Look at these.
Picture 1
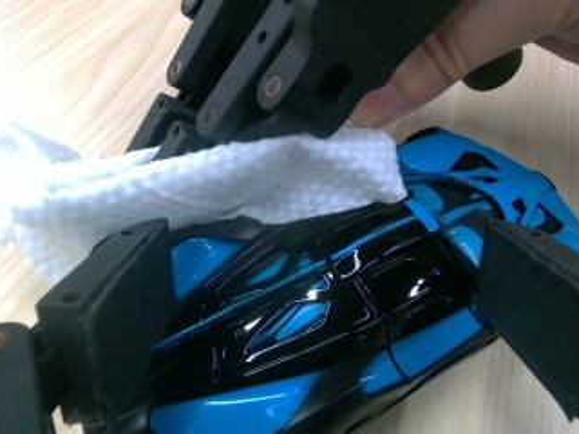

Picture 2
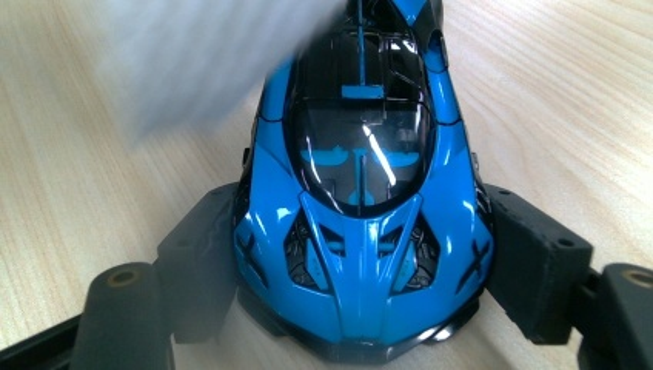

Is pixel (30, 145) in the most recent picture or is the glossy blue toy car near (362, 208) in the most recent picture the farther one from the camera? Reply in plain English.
That's pixel (30, 145) in the most recent picture.
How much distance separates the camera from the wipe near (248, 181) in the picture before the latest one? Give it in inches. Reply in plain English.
4.0 inches or so.
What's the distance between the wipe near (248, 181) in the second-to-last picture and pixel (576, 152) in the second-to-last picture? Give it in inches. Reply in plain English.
I get 5.9 inches.
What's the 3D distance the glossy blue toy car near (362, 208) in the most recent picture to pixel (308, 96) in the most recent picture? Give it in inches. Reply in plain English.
About 1.3 inches, straight-line.
